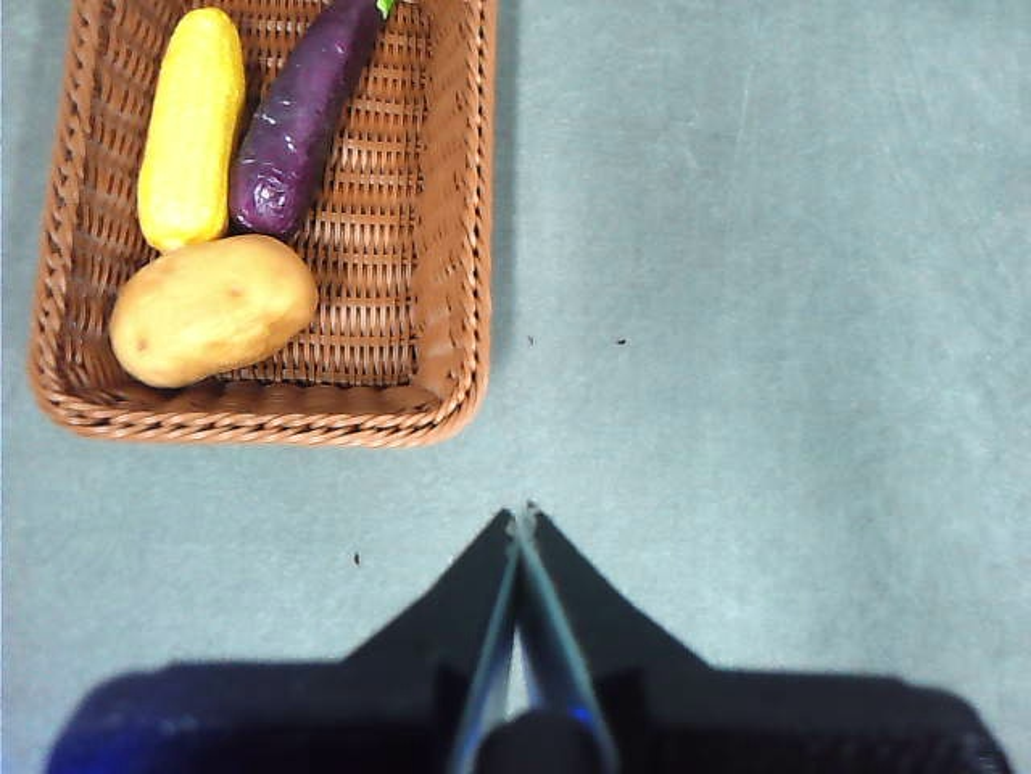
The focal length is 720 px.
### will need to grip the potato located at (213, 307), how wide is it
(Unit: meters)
0.056m.

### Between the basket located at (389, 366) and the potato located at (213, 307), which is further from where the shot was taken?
The basket.

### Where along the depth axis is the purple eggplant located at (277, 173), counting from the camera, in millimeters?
349mm.

